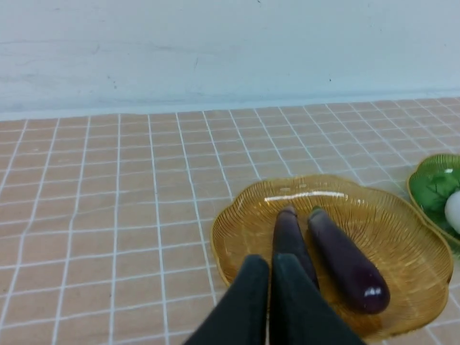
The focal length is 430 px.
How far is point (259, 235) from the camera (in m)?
0.51
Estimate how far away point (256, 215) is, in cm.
51.9
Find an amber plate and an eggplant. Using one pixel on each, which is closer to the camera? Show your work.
Amber plate: pixel (405, 247), depth ≈ 48.5 cm
Eggplant: pixel (354, 272), depth ≈ 41.2 cm
Comparison: 41.2 < 48.5
Answer: eggplant
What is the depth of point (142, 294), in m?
0.43
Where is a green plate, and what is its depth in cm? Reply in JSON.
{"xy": [448, 173], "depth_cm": 59.4}
